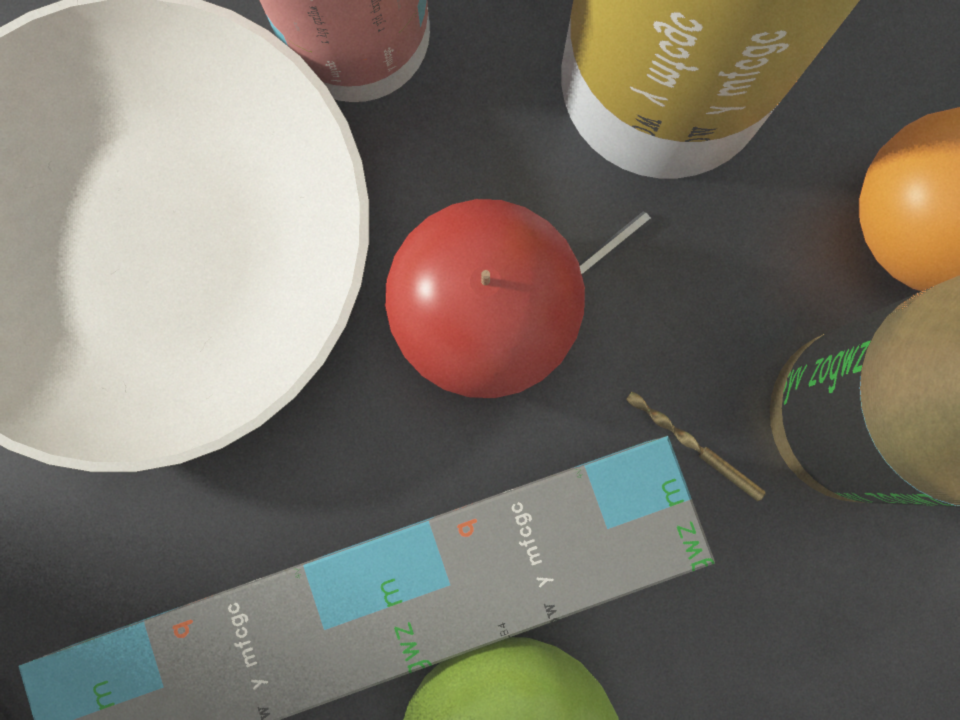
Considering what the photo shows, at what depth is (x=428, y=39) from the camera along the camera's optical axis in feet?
1.232

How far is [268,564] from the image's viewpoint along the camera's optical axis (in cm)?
35.5

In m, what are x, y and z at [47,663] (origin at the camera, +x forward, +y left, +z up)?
(0.308, 0.128, -0.090)

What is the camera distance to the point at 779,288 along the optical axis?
1.202 feet

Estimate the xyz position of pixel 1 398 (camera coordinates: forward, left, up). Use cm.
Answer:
(33.9, 15.6, -1.3)

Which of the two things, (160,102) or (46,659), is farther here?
(160,102)

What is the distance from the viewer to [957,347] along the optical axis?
244 millimetres

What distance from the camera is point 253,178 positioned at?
36.7 cm

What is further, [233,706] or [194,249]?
[194,249]

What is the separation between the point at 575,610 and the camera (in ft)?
1.016

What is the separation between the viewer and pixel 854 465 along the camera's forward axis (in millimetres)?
296

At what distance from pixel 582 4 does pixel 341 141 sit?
0.089 m

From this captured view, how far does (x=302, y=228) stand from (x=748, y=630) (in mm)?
205

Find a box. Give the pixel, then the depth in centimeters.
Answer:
(390, 601), 31.0 centimeters

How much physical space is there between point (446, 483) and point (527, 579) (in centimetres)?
5.9

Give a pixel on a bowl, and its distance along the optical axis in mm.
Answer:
(165, 230), 365 mm

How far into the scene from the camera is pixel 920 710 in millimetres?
349

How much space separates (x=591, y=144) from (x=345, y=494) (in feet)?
0.493

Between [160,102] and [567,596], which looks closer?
[567,596]
